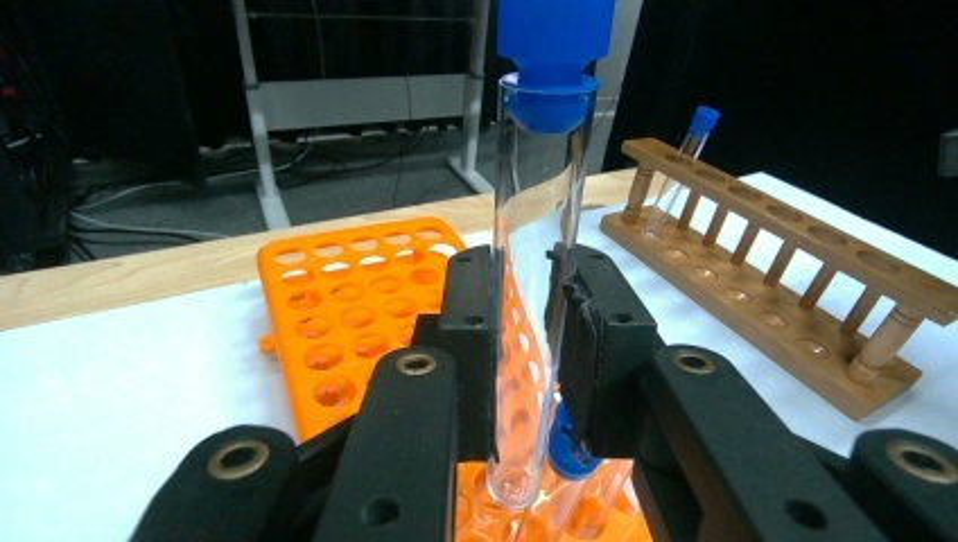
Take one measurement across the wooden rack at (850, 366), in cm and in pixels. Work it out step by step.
Physical size ≈ 21.3 cm
Edges: (625, 213), (898, 349)
Apparent size = √((898 - 625)² + (349 - 213)²) = 305 px
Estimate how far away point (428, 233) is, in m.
0.333
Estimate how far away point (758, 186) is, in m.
0.573
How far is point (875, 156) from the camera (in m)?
0.964
